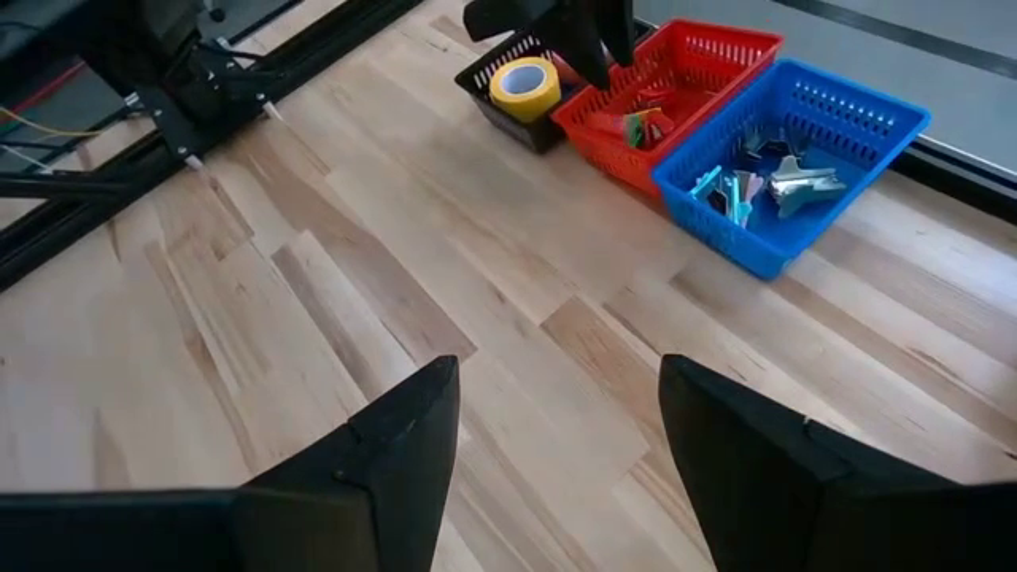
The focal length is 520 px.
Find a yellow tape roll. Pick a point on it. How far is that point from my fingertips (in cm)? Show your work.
Where the fingertips would meet: pixel (568, 374), depth: about 10.9 cm
Yellow tape roll: pixel (525, 81), depth: about 47.4 cm
Forward = object depth - fingertip depth = 47.4 - 10.9 = 36.5 cm
Right of the fingertips: about -0.4 cm
Down from the fingertips: about -20.7 cm
Straight-line distance = sqrt(forward^2 + right^2 + down^2) = sqrt(36.5^2 + (-0.4)^2 + (-20.7)^2) = 42.0 cm
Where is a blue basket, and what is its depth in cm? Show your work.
Position in the image: (860, 126)
Edges: (700, 239), (855, 84)
Span in the image = sqrt((855 - 700)^2 + (239 - 84)^2) = 219 px
True span: about 15.3 cm
Distance from the camera = focal length * true span / span in the image = 520 * 15.3 / 219 = 36.3 cm
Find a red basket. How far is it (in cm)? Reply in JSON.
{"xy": [696, 57], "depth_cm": 45.2}
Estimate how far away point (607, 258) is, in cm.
40.7
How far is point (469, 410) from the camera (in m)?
0.368
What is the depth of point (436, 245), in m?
0.454
